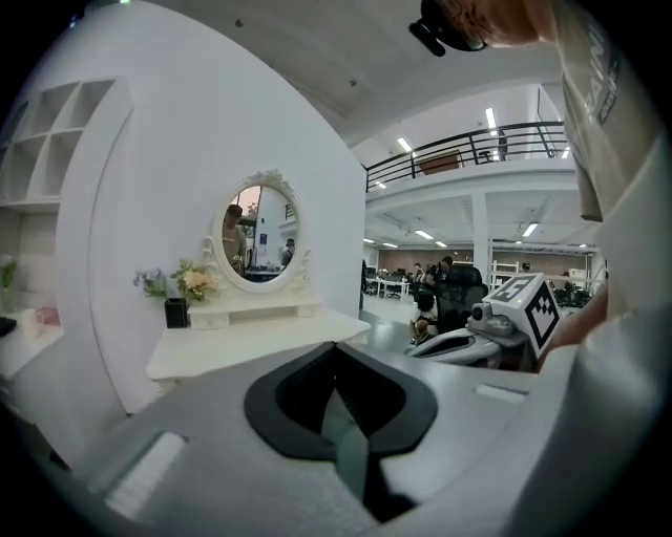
Out of the spot at (394, 193) and the spot at (265, 171), which is closer in? Reply in plain English.
The spot at (265, 171), I think.
Which is closer to where the photo was taken from, the spot at (260, 142) or the spot at (316, 124)? Reply in plain English.
It's the spot at (260, 142).
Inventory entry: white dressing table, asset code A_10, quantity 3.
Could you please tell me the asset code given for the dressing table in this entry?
A_10
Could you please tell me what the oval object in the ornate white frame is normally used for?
It is a mirror, normally used for looking at one's reflection.
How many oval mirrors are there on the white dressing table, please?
There is one oval mirror on the dressing table.
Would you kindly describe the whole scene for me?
A wide-angle view shows a white dressing table with an ornate piece on top and flowers beside it, against a white wall. To the right is a large, bright open workspace with desks, chairs and people, and an upper level with a dark railing. A person in a light-coloured top stands close by on the right, and part of a gripper fills the foreground.
Report the depth value at the tabletop @ (253, 340). Reply in plain English.
It's 593 mm away.
What depth does the camera see the spot at (442, 300) at? Reply in plain English.
About 1410 mm from the camera.
